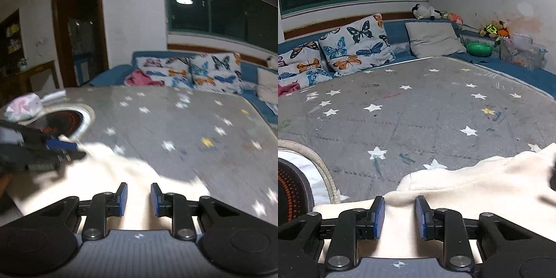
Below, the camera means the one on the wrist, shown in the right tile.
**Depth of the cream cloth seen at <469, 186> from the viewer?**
18.1 centimeters or so.

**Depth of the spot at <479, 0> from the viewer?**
199.0 centimeters or so.

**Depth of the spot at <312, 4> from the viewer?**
186.5 centimeters or so.

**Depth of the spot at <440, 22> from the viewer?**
204.4 centimeters or so.

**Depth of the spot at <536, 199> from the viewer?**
16.6 centimeters or so.

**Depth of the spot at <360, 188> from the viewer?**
19.4 centimeters or so.

